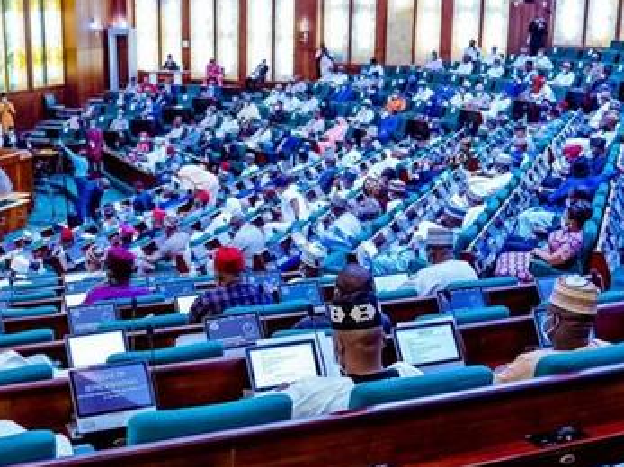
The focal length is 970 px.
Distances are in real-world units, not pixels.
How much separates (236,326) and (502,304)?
1.69 meters

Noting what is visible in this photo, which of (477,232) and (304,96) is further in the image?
(304,96)

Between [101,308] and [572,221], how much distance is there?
316cm

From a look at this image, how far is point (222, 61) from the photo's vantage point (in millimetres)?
24546

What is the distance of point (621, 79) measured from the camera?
53.7ft

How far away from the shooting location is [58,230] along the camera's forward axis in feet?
42.8

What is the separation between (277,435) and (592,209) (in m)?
4.54

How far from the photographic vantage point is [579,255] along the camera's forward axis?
6378 millimetres

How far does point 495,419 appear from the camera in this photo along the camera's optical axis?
3.24 metres

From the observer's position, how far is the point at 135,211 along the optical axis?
12935mm

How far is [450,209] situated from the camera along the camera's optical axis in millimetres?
8586

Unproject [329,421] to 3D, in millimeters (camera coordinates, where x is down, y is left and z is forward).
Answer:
(572, -54, 2948)

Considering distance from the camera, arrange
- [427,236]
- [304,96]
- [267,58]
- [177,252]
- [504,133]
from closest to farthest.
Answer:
1. [427,236]
2. [177,252]
3. [504,133]
4. [304,96]
5. [267,58]

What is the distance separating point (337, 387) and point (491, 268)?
4.00m

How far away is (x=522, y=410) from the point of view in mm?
3288

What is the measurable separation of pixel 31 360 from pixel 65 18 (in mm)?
19683

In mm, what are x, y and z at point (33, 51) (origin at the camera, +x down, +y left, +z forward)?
(-4027, 6159, 21397)

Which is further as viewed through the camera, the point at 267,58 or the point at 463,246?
the point at 267,58

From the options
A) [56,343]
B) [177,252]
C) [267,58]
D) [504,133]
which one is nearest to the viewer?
[56,343]

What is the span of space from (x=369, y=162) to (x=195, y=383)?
31.2 ft

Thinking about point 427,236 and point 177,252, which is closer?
point 427,236

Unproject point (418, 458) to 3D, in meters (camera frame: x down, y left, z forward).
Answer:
(0.73, -0.34, 3.13)

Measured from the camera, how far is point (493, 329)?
448cm
